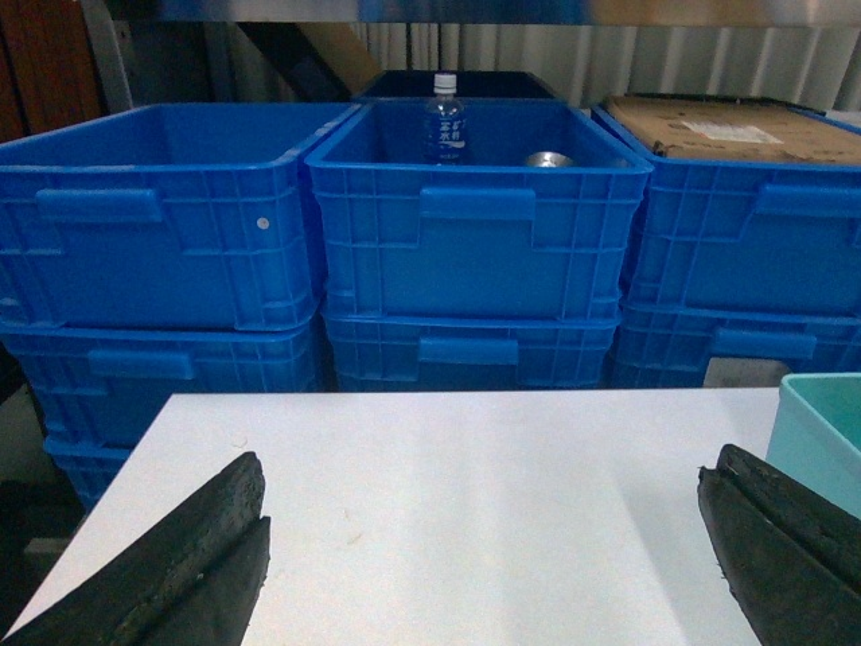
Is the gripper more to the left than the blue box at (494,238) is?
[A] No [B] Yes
B
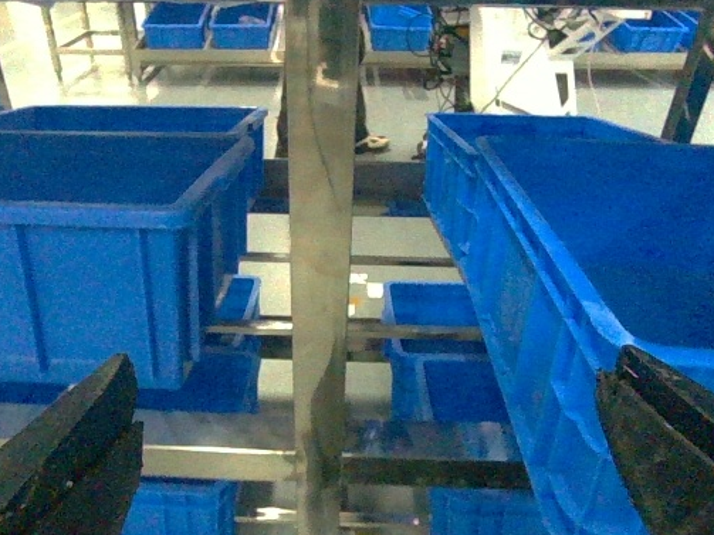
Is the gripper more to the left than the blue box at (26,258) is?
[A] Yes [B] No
B
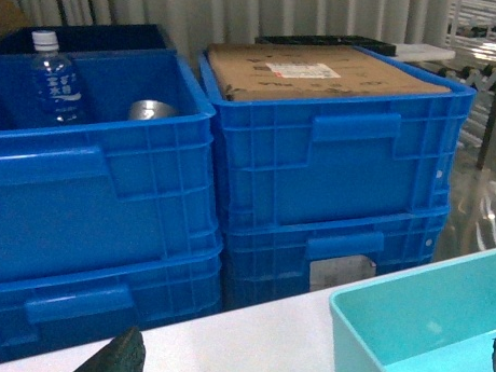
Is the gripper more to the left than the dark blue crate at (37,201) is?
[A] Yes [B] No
B
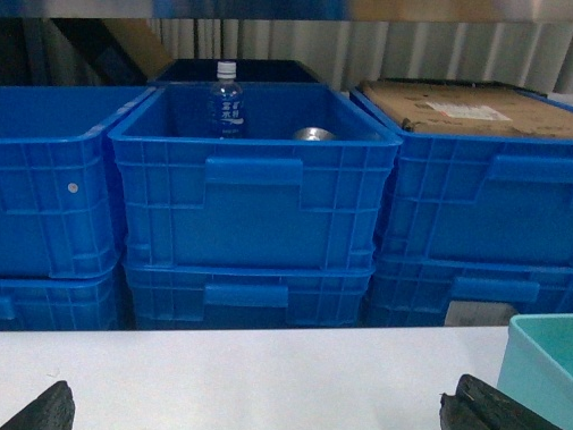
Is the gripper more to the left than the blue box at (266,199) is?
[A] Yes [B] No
A
